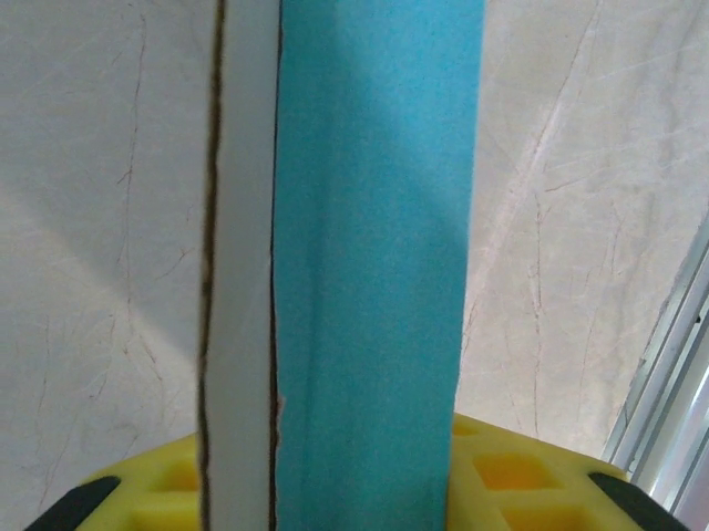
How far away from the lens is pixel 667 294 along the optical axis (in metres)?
0.211

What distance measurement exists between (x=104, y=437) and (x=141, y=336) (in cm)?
4.9

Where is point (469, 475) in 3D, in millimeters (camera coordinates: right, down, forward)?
(18, 31, 63)

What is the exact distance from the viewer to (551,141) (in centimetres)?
19.5

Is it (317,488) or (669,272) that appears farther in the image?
(669,272)

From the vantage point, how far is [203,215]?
181 mm

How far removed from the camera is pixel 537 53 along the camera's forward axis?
0.190m

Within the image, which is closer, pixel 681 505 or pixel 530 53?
pixel 530 53

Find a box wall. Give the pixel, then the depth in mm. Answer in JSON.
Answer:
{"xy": [377, 278], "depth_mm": 54}

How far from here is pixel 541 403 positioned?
21.1cm

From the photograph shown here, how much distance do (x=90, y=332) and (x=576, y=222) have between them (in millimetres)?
222

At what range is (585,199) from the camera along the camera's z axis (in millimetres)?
201

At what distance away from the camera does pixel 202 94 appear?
0.177 meters

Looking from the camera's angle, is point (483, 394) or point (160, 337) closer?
point (160, 337)

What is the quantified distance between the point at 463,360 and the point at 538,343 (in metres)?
0.038

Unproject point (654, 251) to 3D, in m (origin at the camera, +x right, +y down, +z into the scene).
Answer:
(0.148, -0.007, 0.208)

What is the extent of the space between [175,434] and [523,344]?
165 mm

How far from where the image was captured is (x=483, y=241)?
0.648 ft
